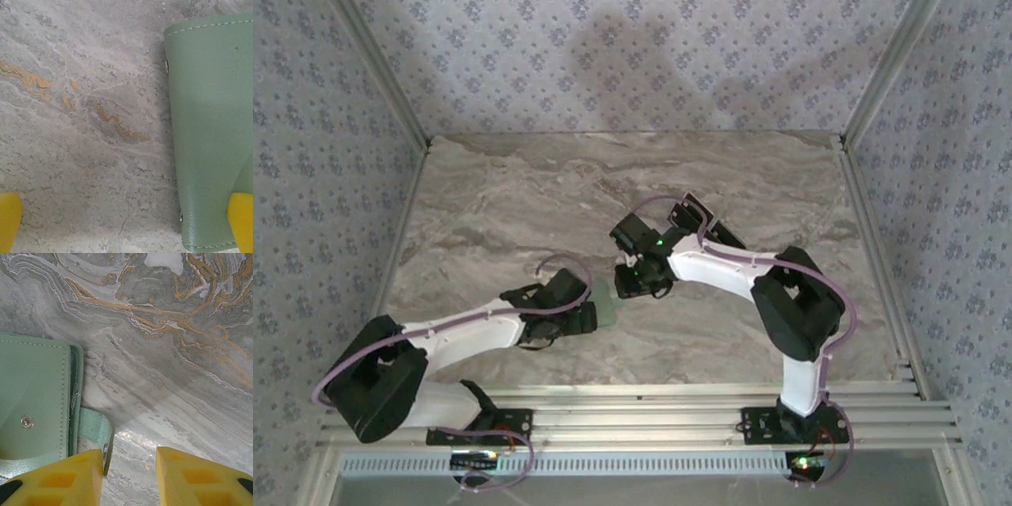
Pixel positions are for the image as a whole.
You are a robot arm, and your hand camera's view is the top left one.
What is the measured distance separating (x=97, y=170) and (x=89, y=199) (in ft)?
0.052

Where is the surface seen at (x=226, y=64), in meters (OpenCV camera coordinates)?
(0.040, -0.025, 0.084)

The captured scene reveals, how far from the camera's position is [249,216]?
0.079 m

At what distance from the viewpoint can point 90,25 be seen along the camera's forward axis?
99 millimetres

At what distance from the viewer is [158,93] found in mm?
105

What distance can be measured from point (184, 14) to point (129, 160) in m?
0.079

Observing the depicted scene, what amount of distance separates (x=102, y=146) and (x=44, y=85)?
41mm

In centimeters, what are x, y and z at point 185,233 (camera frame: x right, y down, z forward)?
(2.9, 5.1, 9.9)

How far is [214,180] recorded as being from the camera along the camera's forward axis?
91 millimetres

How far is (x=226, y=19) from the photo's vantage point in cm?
8.2

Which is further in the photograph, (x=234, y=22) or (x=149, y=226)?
(x=149, y=226)

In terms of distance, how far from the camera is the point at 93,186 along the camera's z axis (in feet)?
0.340

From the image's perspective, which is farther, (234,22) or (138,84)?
(138,84)

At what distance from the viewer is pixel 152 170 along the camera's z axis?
10.7 cm

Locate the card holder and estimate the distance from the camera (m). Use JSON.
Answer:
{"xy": [224, 105], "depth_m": 0.086}

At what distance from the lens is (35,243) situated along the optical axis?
10.2 cm

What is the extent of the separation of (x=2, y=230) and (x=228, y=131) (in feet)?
0.329
